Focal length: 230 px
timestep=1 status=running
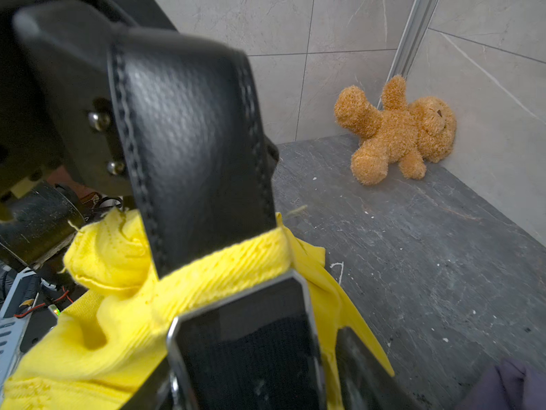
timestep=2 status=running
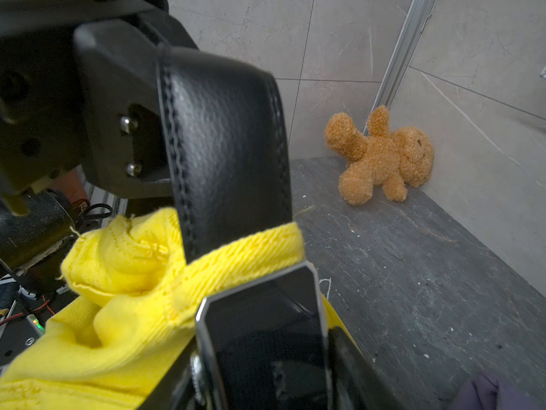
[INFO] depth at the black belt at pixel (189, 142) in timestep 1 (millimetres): 56
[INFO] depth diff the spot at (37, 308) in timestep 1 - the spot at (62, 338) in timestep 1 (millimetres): 186
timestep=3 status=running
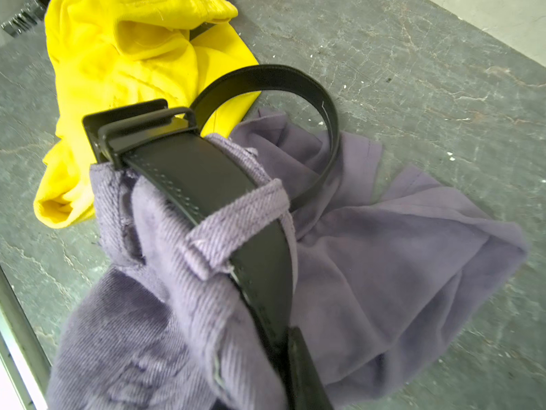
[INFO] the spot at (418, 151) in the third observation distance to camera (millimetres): 296
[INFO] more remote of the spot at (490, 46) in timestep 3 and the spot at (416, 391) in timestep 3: spot at (490, 46) in timestep 3
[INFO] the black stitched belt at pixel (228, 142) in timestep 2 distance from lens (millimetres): 65
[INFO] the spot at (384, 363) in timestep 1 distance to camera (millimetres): 264
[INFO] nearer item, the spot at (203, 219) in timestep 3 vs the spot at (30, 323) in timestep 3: spot at (203, 219) in timestep 3
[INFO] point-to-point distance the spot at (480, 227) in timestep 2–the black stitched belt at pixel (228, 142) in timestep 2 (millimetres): 640
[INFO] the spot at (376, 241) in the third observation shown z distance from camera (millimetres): 243
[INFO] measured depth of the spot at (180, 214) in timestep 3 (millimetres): 75
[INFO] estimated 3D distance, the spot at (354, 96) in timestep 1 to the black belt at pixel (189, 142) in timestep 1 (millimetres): 478
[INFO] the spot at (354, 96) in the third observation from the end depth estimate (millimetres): 456
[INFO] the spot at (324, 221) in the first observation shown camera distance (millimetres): 428
